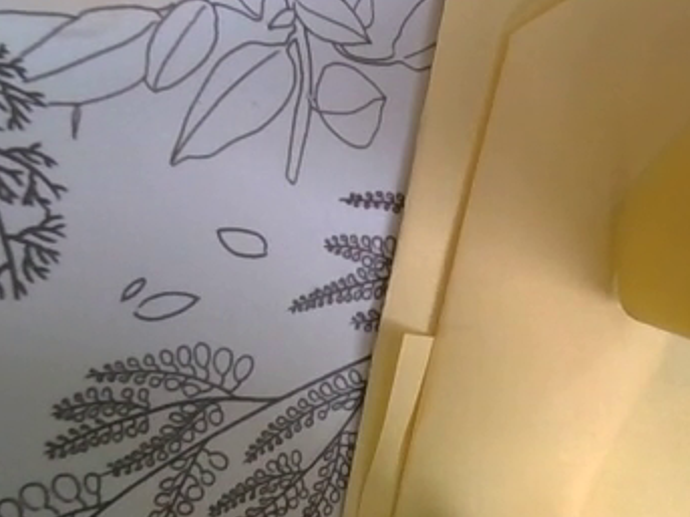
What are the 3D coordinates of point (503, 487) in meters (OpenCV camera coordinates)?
(0.021, 0.030, 0.099)

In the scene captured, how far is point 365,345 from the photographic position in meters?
0.091

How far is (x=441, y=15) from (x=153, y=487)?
0.064 metres

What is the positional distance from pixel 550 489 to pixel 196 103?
0.066 meters

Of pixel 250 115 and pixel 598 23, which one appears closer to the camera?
pixel 250 115

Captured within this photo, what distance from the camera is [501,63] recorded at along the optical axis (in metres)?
0.102

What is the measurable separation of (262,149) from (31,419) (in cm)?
3.5

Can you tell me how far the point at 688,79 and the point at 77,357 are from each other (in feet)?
0.306

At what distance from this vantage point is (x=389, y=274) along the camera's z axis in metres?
0.093

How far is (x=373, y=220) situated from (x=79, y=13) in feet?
0.119

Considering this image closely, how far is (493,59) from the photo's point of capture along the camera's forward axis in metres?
0.102

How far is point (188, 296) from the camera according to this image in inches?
3.21

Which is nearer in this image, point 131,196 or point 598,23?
point 131,196

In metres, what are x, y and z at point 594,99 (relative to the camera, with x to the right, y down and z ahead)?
(0.035, -0.022, 0.107)

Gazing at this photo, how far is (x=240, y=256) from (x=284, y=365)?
0.041 ft

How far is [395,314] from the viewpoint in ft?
0.304

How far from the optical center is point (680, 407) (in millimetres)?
114

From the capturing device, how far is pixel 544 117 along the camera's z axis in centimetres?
10.3

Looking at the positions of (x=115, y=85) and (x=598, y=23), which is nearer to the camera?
(x=115, y=85)

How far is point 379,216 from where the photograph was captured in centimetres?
9.3

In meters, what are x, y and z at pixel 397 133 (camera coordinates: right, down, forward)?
(0.006, -0.015, 0.094)
